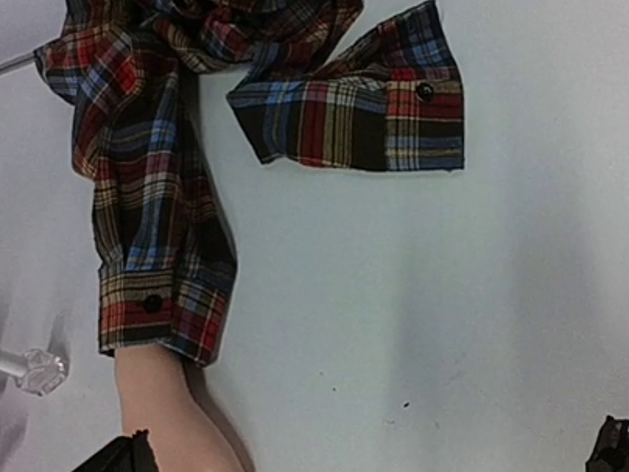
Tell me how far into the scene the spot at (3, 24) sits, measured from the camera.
65.7 cm.
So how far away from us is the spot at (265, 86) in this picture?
39.1 cm.
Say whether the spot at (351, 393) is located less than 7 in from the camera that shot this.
No.
